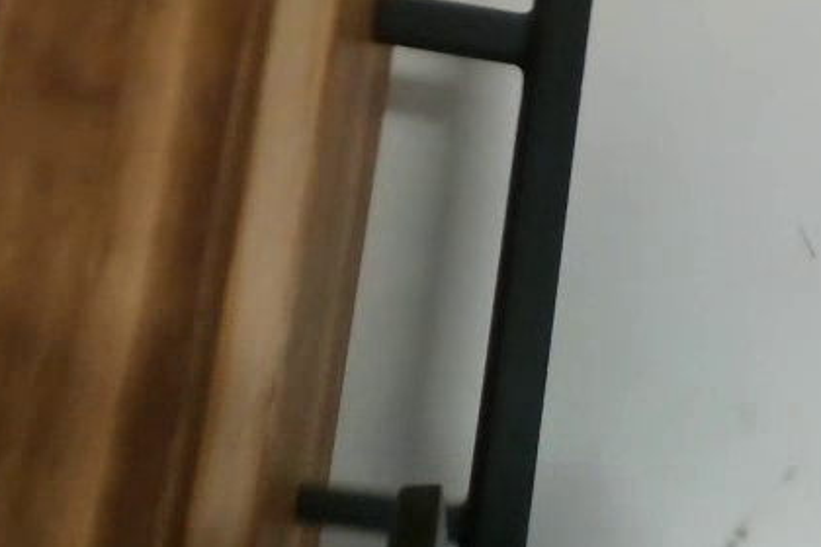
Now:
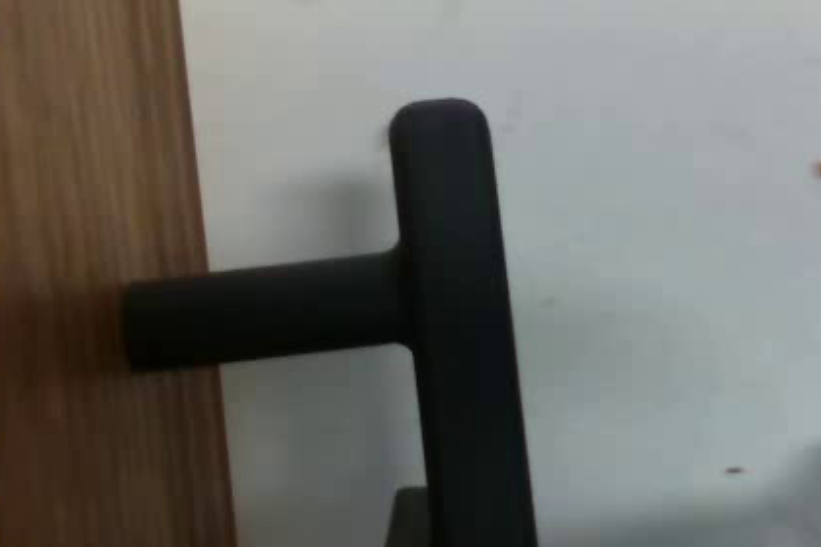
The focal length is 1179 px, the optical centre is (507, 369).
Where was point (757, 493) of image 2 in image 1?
out of view
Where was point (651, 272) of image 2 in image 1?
out of view
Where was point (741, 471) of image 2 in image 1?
out of view
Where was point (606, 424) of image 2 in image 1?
out of view
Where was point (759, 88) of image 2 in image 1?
out of view
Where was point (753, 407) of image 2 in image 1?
out of view
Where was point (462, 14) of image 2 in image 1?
out of view
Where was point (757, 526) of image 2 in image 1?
out of view
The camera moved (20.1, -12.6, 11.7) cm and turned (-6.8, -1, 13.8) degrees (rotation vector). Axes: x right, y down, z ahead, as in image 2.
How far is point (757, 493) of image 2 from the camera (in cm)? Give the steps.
In image 1: out of view, so can't triangulate
Estimated depth ~ 22.3 cm
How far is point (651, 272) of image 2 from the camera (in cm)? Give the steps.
In image 1: out of view, so can't triangulate
Estimated depth ~ 22.6 cm
